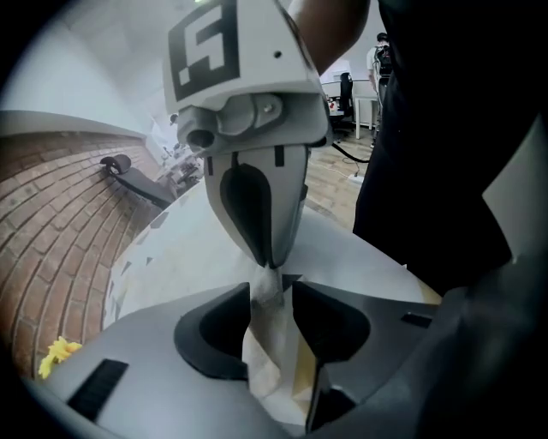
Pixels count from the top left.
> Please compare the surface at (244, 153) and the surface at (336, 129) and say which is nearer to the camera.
The surface at (244, 153).
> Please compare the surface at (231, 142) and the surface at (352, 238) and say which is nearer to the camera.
The surface at (231, 142).
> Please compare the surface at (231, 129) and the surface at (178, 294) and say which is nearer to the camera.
The surface at (231, 129).
